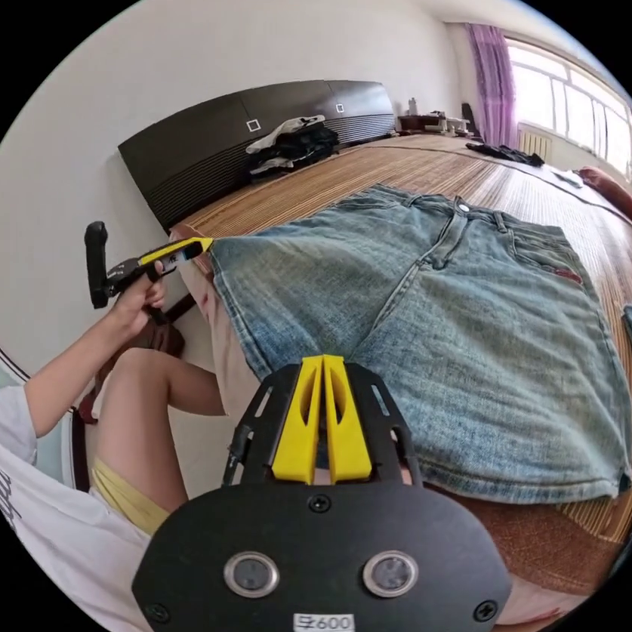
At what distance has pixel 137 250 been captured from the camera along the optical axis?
166.6cm

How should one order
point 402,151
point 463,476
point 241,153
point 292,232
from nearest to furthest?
point 463,476 → point 292,232 → point 402,151 → point 241,153

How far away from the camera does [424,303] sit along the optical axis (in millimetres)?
342

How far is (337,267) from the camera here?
1.483ft

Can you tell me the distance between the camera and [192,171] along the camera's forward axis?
5.024ft

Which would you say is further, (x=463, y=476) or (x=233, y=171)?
(x=233, y=171)

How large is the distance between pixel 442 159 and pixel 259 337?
57.23 inches

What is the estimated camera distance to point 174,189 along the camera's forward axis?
1.518 m

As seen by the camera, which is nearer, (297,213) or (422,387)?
(422,387)

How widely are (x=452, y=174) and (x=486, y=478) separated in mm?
1148

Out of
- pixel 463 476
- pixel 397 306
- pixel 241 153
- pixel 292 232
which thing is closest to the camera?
pixel 463 476

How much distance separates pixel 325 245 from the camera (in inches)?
20.19

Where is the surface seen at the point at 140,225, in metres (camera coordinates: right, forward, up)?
(-1.718, 1.574, 0.925)

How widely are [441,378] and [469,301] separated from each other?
16.0cm

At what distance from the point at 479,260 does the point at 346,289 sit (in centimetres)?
30.1

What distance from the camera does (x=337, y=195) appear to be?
77.0cm

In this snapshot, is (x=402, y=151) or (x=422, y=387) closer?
(x=422, y=387)

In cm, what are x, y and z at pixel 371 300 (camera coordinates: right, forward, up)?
(10.1, 37.7, 3.0)

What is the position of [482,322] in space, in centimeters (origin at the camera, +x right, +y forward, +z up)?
(27.5, 28.9, -0.6)

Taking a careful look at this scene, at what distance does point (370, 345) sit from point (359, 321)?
53 mm

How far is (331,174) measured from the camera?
41.35 inches

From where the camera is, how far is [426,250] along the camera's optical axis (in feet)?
1.400

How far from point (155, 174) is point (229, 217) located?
1.326 meters
